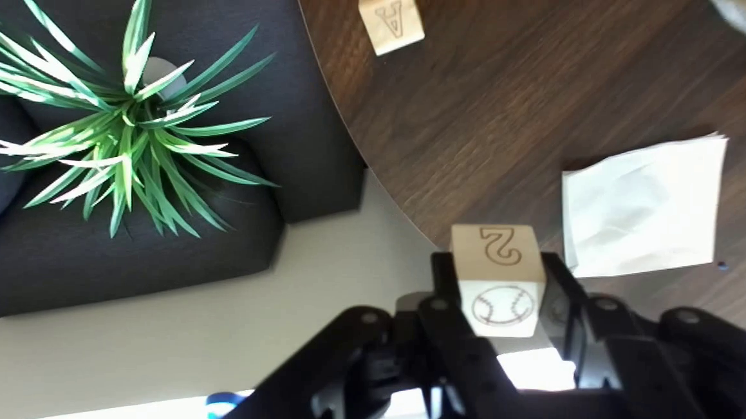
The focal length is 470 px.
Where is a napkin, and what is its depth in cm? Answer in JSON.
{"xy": [643, 205], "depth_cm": 38.4}
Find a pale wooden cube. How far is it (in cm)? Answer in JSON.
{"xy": [502, 309], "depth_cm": 15.5}
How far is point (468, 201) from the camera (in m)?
0.39
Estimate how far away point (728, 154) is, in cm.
36.2
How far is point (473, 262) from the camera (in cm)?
15.5
